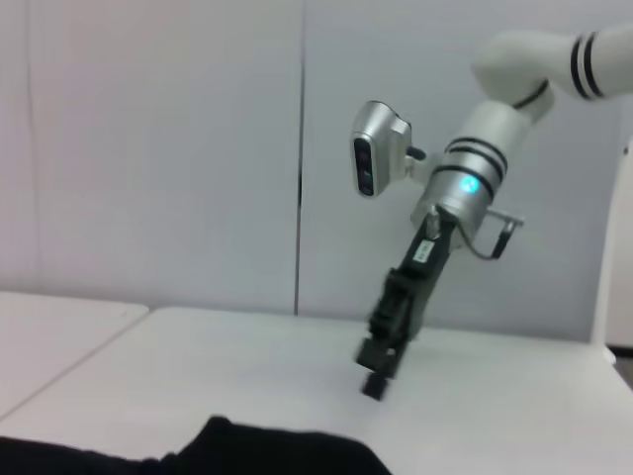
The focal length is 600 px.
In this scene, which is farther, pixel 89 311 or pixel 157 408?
pixel 89 311

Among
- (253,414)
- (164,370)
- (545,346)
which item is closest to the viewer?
(253,414)

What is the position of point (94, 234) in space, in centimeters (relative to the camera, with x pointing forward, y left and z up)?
(86.8, 30.8, 1.1)

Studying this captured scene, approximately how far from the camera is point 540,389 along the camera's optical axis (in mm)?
636

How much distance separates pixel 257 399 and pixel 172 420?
0.278 feet

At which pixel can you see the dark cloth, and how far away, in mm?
(277,450), 484 mm

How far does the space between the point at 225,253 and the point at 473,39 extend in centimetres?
42.9

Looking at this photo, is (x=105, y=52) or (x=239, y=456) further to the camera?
(x=105, y=52)

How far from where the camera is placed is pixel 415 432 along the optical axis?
538mm

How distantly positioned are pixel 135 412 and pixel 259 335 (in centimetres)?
22.3

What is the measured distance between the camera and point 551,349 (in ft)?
2.444

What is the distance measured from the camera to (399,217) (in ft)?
2.646

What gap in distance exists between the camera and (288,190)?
2.689 feet

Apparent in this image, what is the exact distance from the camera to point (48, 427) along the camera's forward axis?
0.525 meters

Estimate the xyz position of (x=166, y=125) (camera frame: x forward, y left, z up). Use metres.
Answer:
(0.824, 0.195, 0.159)

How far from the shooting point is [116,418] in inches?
21.54

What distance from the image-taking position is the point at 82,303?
2.819 ft

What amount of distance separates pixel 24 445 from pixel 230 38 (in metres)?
0.543
